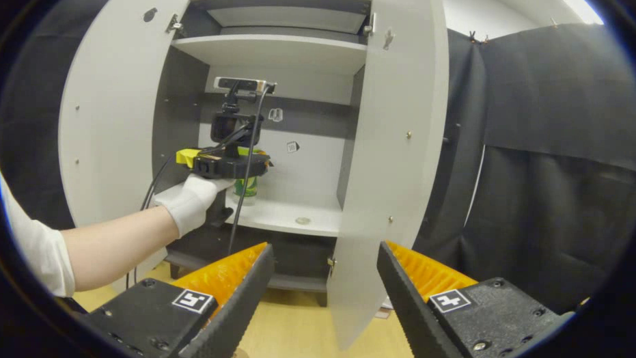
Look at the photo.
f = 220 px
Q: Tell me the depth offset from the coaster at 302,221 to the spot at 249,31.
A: 3.3 inches
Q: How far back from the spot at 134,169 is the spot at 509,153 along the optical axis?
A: 14.5 inches
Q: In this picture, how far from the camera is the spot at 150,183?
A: 16.6 inches
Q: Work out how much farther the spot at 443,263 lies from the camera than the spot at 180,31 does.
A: 28.3 inches
